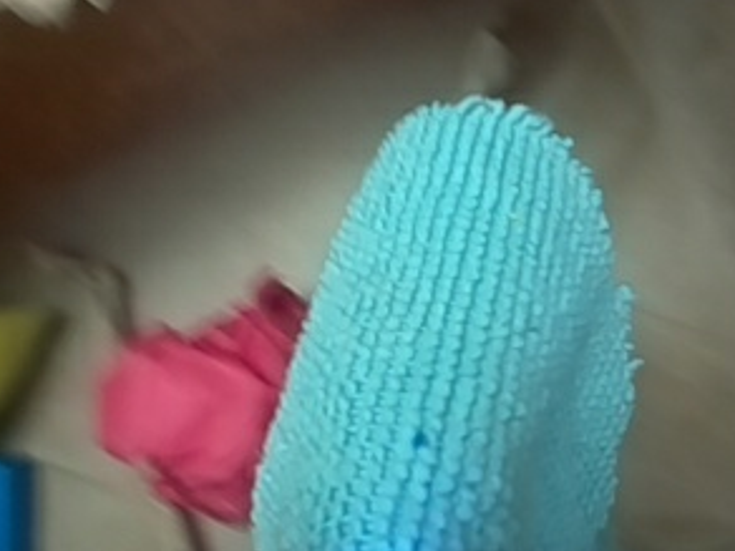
The surface at (695, 386) lies at a distance from the surface at (378, 81) of about 11.8 cm.
The surface at (106, 149) appears at a camera distance of 22.9 cm.
The Euclidean distance from the surface at (195, 66) to the surface at (6, 486) measures 12.3 cm.
The camera is separated from the surface at (6, 486) by 21.6 cm.
The estimated depth of the surface at (378, 81) from the camera is 23.2 cm.
From the viewpoint of this photo, the surface at (695, 386) is 21.4 cm away.
